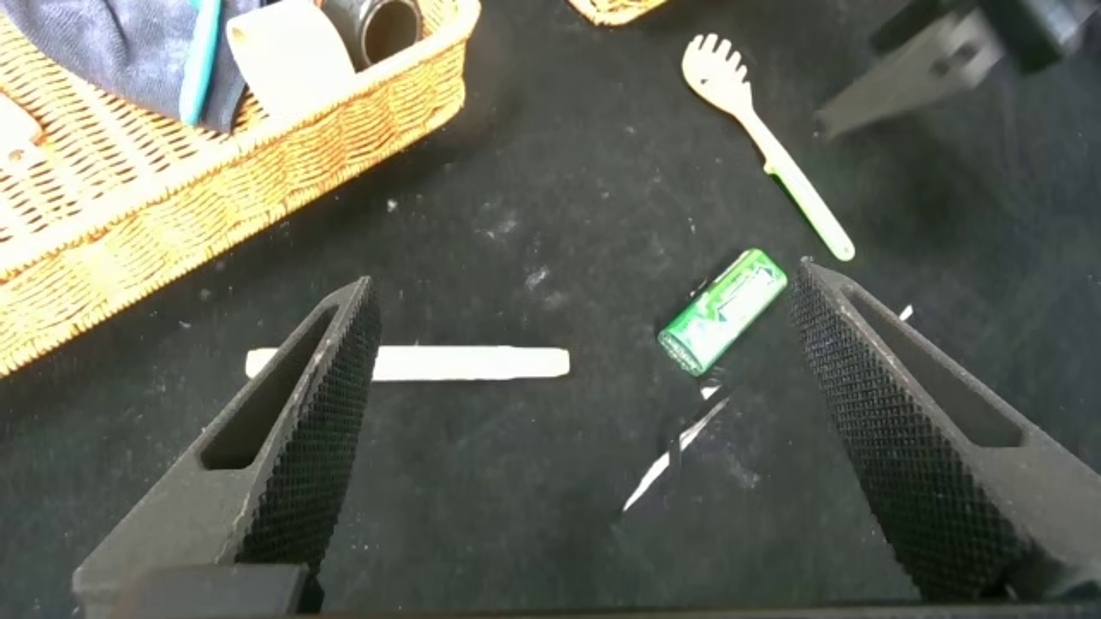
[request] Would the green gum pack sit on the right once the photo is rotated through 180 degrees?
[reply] no
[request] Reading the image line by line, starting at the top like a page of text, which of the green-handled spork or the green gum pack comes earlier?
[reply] the green-handled spork
